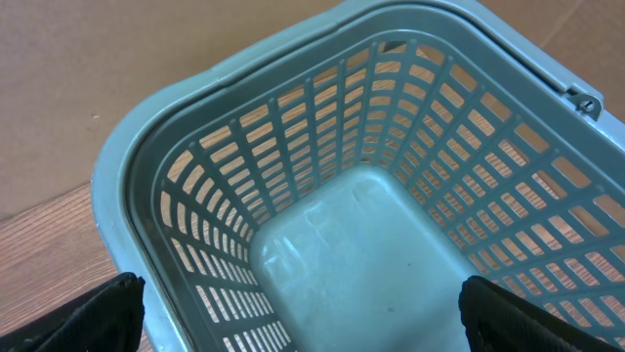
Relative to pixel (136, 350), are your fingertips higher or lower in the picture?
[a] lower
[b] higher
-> b
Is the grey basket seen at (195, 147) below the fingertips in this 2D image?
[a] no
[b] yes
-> a
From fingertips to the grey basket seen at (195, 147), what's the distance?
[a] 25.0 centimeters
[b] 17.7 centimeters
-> b
